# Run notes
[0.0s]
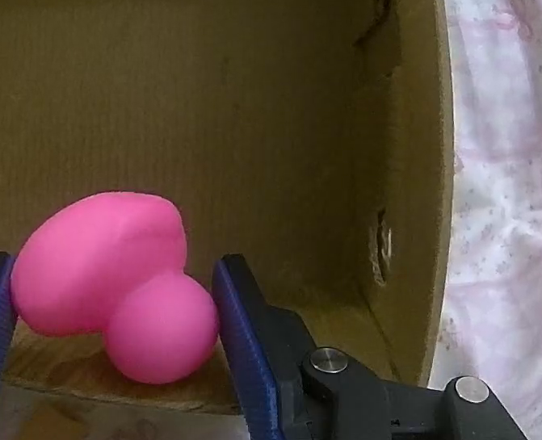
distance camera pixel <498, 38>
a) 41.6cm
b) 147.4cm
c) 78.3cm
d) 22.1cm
d)
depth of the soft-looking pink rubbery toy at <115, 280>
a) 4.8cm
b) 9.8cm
b)
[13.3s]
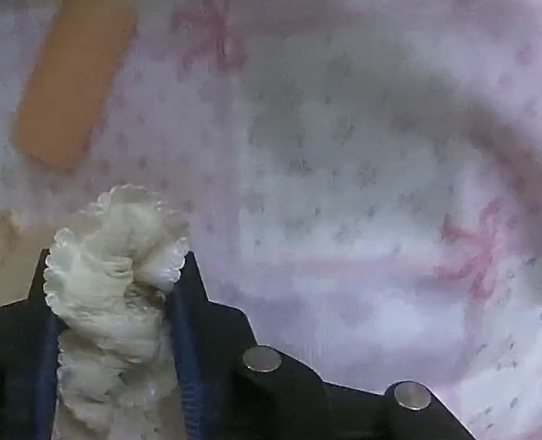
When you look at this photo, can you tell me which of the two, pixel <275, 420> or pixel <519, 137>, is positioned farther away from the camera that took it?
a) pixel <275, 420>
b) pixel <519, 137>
b)
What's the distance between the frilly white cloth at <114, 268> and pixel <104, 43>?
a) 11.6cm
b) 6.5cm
b)
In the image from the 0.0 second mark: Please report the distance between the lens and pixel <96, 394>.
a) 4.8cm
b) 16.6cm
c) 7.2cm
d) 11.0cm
d)
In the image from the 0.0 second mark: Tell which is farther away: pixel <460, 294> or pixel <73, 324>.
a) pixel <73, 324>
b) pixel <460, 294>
b)
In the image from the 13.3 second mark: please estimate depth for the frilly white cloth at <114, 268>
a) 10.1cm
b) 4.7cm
a)
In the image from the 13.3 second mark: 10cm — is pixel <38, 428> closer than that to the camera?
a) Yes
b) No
a)
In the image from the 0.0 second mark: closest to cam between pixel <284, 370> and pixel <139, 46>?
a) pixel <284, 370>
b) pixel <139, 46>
a)
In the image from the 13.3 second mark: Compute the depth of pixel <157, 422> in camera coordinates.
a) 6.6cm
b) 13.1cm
b)
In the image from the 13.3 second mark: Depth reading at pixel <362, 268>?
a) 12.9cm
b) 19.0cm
a)
